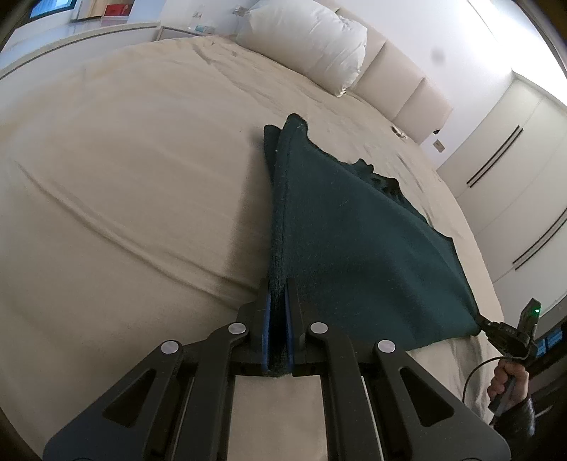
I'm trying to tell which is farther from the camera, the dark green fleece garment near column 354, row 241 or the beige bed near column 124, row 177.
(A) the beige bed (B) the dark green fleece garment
B
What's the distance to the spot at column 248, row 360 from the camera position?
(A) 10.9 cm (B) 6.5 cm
B
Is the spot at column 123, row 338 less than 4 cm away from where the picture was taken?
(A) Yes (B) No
B
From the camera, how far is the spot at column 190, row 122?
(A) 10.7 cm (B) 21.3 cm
B
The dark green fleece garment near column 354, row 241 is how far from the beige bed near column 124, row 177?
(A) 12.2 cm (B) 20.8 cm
B
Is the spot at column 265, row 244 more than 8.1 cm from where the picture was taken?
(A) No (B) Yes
B
